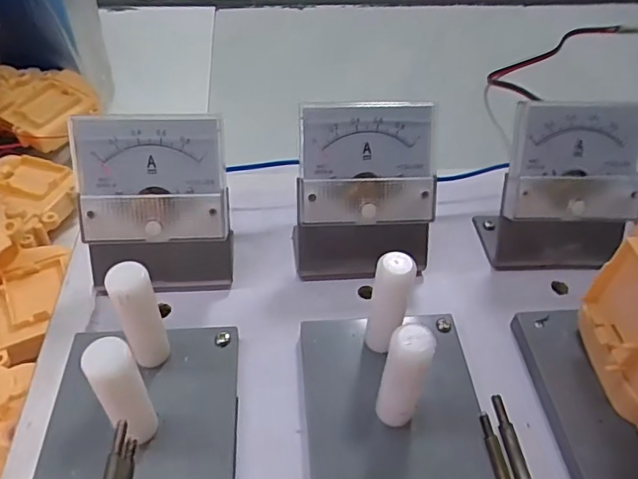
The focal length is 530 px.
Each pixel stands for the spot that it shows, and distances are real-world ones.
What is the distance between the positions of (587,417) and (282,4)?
2.015 ft

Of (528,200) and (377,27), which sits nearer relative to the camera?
(528,200)

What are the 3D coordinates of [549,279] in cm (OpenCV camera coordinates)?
(12.0, 2.1, 27.3)

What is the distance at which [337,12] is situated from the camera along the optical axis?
67.0 centimetres

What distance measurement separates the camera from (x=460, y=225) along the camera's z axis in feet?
0.986

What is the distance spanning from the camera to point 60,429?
19.9 cm

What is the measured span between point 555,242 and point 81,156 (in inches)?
9.06

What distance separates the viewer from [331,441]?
201mm

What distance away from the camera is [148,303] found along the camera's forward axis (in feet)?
0.635

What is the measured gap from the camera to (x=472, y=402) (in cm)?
21.5

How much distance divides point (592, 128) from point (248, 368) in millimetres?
200

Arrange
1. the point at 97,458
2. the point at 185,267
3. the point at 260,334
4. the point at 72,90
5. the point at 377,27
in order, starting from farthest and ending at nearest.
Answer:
the point at 377,27 > the point at 72,90 > the point at 185,267 > the point at 260,334 > the point at 97,458

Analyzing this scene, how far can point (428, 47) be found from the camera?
608 millimetres

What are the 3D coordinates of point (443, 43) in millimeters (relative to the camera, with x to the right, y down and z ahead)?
(145, -229, 614)

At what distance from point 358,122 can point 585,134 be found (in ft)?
0.369

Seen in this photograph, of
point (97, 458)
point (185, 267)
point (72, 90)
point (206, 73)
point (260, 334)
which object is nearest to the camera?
point (97, 458)

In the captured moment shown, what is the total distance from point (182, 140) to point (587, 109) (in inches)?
7.48

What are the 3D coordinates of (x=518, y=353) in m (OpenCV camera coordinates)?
(0.090, 0.052, 0.238)

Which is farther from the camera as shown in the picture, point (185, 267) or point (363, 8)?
point (363, 8)

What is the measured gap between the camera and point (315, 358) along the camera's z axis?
228mm

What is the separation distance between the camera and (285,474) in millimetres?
201

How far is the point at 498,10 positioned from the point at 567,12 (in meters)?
0.088
